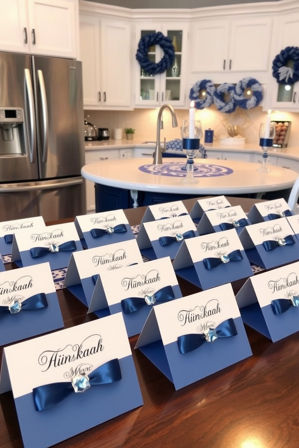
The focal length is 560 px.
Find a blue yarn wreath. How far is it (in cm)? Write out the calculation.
Pixel: (145, 51)
Edges: (153, 74), (158, 31)
Size in the image = sqrt((158 - 153)^2 + (74 - 31)^2) = 43 px
Real size ≈ 37.2 cm
Depth = focal length * real size / size in the image = 560 * 37.2 / 43 = 484.5 cm
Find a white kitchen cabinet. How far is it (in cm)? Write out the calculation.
Pixel: (105, 62)
Edges: (100, 15), (109, 107)
Size in the image = sqrt((109 - 100)^2 + (107 - 15)^2) = 92 px
Real size ≈ 78.3 cm
Depth = focal length * real size / size in the image = 560 * 78.3 / 92 = 476.6 cm
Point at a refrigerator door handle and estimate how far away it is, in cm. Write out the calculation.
Pixel: (43, 114)
Edges: (41, 70), (46, 161)
Size in the image = sqrt((46 - 41)^2 + (161 - 70)^2) = 91 px
Real size ≈ 62.4 cm
Depth = focal length * real size / size in the image = 560 * 62.4 / 91 = 384.0 cm
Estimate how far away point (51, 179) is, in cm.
398.7
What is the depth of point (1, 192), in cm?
379.0
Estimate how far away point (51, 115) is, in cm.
384.4
